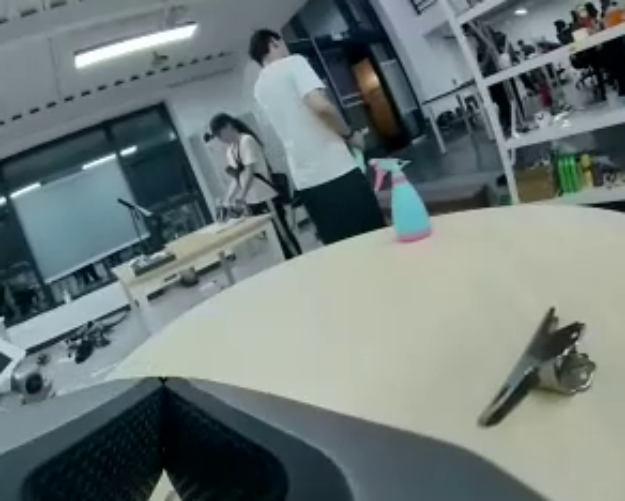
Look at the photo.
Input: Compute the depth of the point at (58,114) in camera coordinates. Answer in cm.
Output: I'd say 262.1 centimeters.
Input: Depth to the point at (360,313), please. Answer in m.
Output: Around 0.585 meters.
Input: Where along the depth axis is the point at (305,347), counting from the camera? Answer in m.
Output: Roughly 0.536 meters from the viewpoint.
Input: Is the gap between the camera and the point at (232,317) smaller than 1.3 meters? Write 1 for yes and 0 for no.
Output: 1
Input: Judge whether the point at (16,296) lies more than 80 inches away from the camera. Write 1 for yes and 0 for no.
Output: 1
